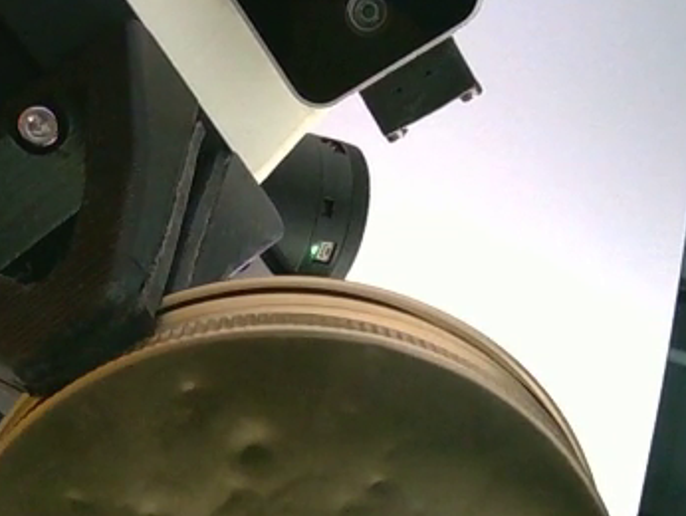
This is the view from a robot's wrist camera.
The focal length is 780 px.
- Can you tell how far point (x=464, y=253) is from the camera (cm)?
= 82.2
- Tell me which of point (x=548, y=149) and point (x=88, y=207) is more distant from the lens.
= point (x=548, y=149)
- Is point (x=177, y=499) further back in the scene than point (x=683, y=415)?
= No
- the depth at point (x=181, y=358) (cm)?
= 7.9
